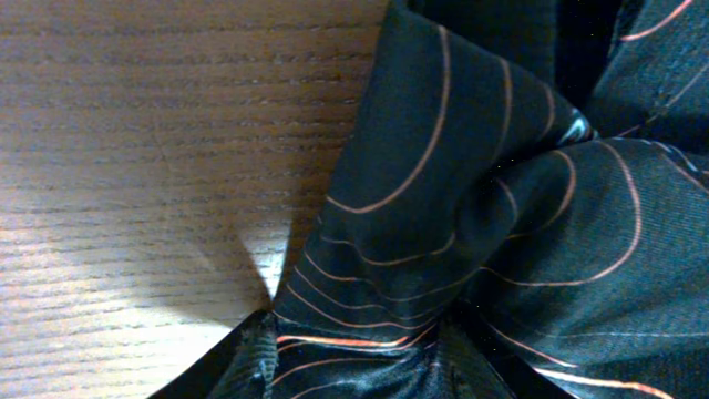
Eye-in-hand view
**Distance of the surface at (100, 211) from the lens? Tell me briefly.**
The depth of the surface at (100, 211) is 0.076m.

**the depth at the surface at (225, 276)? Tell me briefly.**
Along the camera's viewing axis, the surface at (225, 276) is 0.088m out.

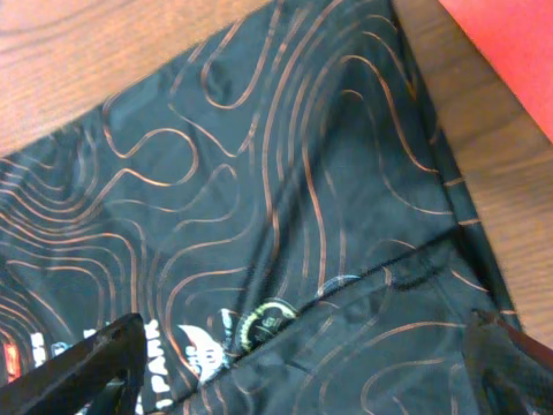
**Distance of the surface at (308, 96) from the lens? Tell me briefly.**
The depth of the surface at (308, 96) is 0.231m.

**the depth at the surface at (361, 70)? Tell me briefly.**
Along the camera's viewing axis, the surface at (361, 70) is 0.218m out.

